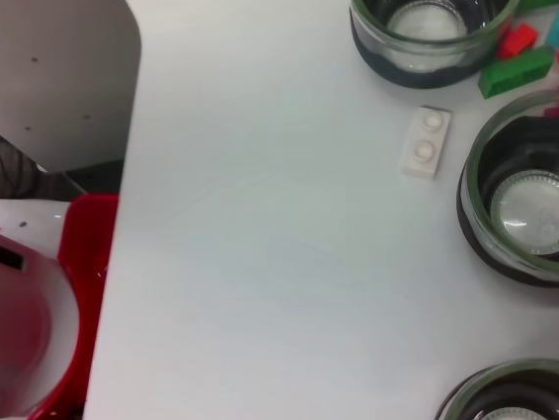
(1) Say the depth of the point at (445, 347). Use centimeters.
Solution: 26.7
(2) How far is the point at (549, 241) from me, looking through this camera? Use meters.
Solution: 0.269
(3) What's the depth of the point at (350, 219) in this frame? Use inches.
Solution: 11.5
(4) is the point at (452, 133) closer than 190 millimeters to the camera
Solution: nope
